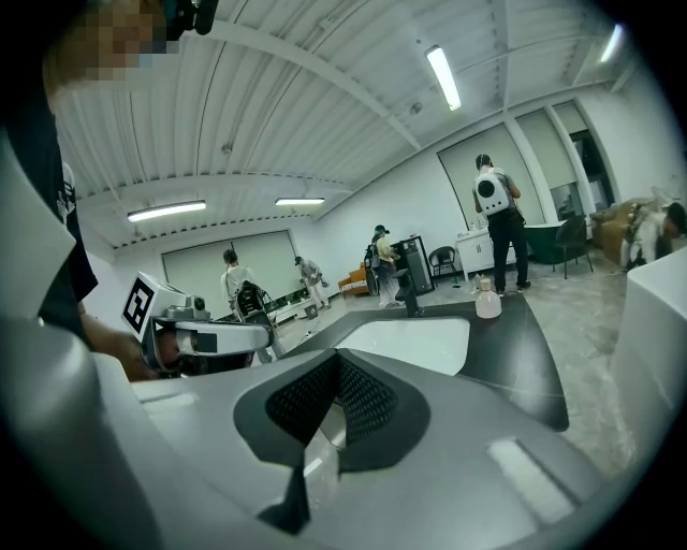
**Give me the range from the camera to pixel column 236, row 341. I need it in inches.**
5.2 in.

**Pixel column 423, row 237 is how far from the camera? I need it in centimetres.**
330.6 cm.

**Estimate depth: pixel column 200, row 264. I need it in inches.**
123.3 in.

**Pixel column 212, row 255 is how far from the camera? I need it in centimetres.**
332.6 cm.

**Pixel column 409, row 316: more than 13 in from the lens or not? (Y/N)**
Y.

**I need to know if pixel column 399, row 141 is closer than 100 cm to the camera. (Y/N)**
N.

